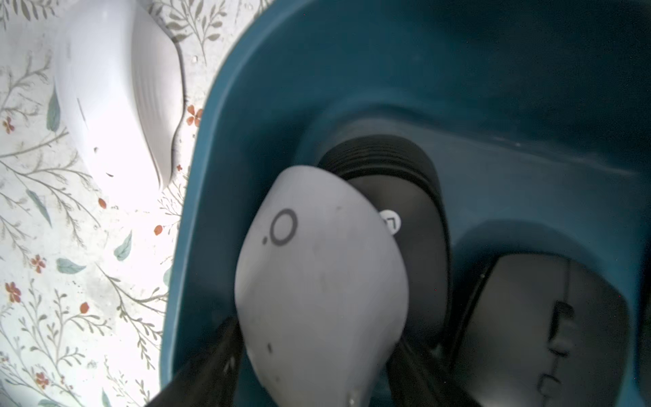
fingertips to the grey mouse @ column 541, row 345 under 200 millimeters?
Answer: Yes
